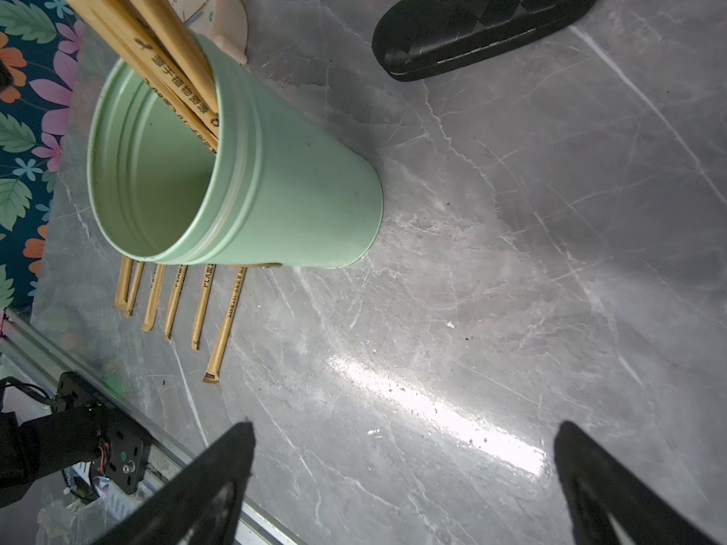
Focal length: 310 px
How far back from the lens is pixel column 536, row 59? Answer in centimetres.
Its depth is about 21.3 centimeters.
For this image, determine the depth of pixel column 552, row 39. Answer in centimetres.
About 20.8 centimeters from the camera.
How much distance separates the camera from pixel column 656, row 143? Answer in centimetres.
Maybe 17.9 centimeters.
Estimate how far from the lens pixel column 307, row 384 is. Answer in centimetres.
Its depth is about 30.3 centimeters.
Give me the direct distance from pixel column 656, row 143 to pixel column 39, row 412. Answer in centimetres.
I get 80.6 centimeters.
